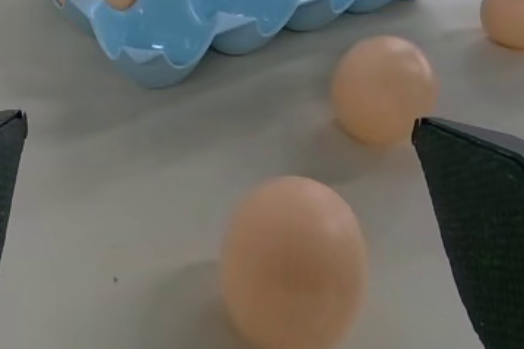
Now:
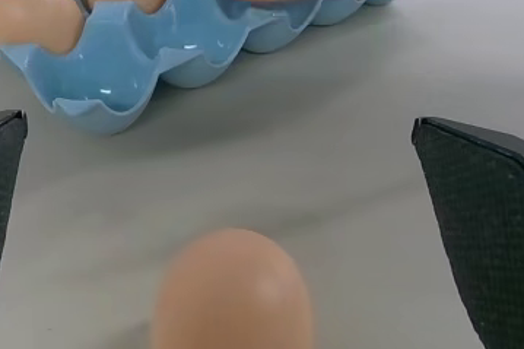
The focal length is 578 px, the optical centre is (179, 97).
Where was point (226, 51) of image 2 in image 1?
[273, 23]
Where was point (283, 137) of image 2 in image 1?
[320, 107]
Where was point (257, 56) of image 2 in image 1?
[297, 34]
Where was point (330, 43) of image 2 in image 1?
[363, 29]
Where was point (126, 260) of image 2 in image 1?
[180, 196]
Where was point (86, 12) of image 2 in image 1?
out of view
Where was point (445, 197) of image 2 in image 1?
on the gripper
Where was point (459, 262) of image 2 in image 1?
on the gripper
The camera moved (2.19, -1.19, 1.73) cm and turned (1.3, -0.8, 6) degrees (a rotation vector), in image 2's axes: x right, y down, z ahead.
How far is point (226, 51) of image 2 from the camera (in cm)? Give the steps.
In image 1: (273, 23)
Lens distortion: small
Corrected for the turn = (273, 23) rotated by (-1.3, 0.8, -6) degrees = (273, 26)
Parallax in x = 273 - 226 = 47 px
Pixels from centre = 273 - 179 = 94 px
Depth = (focal length * move right - pixels from centre * move ahead) / parallax = (578 * 2.19 - 94 * 1.73) / 47 = (1265.82 - 162.62) / 47 = 1103.2 / 47 = 23.5 cm
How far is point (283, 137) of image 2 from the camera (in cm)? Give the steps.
In image 1: (320, 107)
Lens distortion: small
Corrected for the turn = (320, 107) rotated by (-1.3, 0.8, -6) degrees = (330, 105)
Parallax in x = 330 - 283 = 47 px
Pixels from centre = 330 - 179 = 151 px
Depth = (focal length * move right - pixels from centre * move ahead) / parallax = (578 * 2.19 - 151 * 1.73) / 47 = (1265.82 - 261.23) / 47 = 1004.59 / 47 = 21.4 cm
